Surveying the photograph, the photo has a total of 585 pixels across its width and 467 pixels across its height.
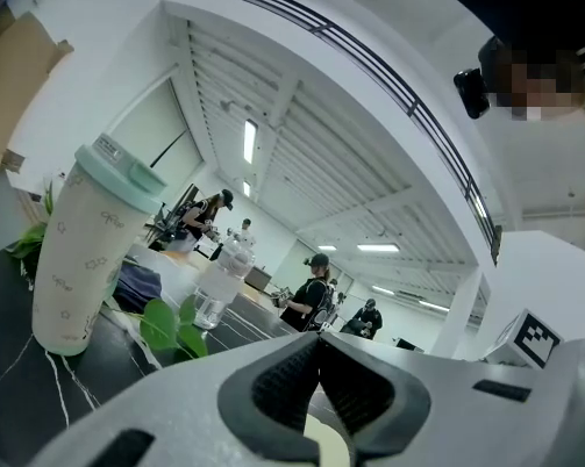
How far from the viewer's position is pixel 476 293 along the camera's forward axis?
160.5 centimetres

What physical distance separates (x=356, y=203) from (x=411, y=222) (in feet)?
3.431

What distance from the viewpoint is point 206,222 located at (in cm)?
202.0

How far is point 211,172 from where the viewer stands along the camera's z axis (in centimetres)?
554.2

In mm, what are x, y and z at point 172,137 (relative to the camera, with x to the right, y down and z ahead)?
(-2726, -2169, 3418)

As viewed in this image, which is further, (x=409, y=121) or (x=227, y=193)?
(x=227, y=193)

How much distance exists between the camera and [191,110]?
3080mm

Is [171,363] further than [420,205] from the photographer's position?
No

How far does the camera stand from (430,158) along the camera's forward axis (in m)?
1.469

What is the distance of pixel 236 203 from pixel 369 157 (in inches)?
177.56

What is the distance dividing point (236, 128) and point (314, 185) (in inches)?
76.08

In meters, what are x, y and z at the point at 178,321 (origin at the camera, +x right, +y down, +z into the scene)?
(-0.178, 0.129, 0.230)

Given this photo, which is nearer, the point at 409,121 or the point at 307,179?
the point at 409,121

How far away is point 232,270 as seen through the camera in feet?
1.031

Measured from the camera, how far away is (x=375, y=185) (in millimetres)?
2392

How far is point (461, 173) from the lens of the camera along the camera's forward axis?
75.94 inches

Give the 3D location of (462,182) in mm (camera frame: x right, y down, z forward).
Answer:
(2547, -844, 1927)

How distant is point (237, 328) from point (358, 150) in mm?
2324

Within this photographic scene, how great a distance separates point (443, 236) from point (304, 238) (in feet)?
13.374

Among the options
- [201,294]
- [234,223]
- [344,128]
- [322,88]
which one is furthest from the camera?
[234,223]

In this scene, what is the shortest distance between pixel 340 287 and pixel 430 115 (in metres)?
4.711

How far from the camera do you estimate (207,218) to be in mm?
2039

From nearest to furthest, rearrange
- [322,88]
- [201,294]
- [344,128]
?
[201,294], [322,88], [344,128]
